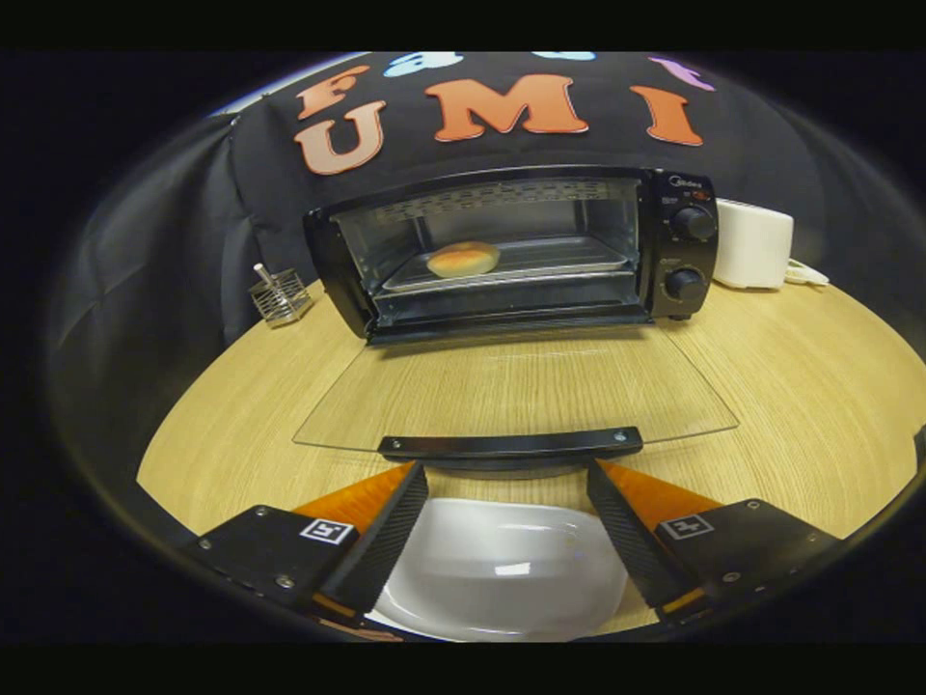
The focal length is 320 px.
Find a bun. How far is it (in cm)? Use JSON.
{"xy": [463, 259], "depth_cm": 28.2}
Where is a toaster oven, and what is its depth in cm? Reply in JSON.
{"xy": [512, 251], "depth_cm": 35.8}
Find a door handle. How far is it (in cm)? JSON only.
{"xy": [509, 445], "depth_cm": 15.5}
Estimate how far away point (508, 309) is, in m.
0.291
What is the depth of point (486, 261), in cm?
28.6
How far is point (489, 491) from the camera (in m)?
0.170
